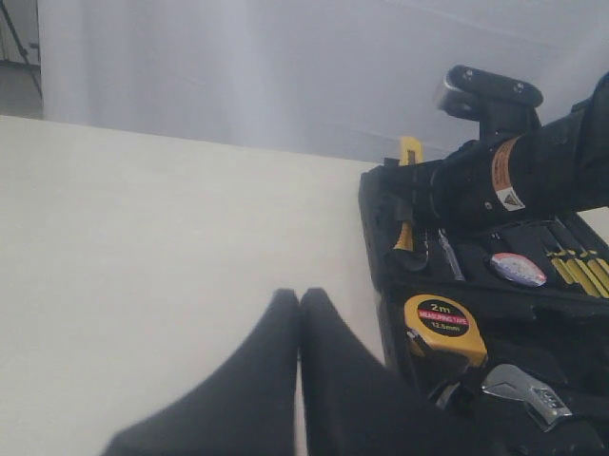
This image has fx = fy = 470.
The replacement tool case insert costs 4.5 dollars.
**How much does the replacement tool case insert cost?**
The replacement tool case insert costs 4.5 dollars.

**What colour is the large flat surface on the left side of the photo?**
White

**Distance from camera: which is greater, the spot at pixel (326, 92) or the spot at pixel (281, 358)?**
spot at pixel (326, 92)

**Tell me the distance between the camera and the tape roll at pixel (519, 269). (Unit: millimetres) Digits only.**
457

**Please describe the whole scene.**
A black tool case with various tools in it lies open on the right side of a pale, mostly empty surface. A dark gripper reaches in over the case from the right, and another dark shape rises from the bottom edge. Behind the surface hangs a light grey, sheet-like backdrop.

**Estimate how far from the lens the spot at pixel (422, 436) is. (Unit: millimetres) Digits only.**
65

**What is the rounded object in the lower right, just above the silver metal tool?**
A measuring tape

